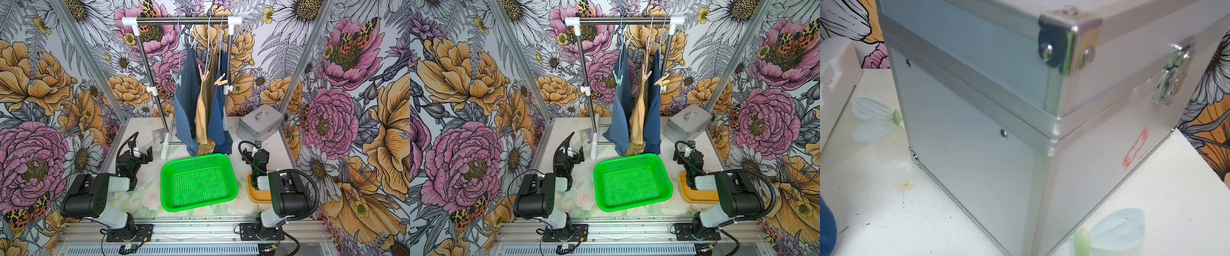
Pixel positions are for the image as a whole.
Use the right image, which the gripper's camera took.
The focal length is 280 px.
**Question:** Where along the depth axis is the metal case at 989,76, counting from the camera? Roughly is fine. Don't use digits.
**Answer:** five inches

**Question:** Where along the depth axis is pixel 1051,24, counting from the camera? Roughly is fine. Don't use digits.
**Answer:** four inches

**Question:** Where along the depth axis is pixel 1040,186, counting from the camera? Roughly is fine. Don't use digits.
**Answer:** six inches

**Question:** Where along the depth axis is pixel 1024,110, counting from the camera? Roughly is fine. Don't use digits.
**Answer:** five inches

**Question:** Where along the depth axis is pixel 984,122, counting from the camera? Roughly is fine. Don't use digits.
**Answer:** six inches

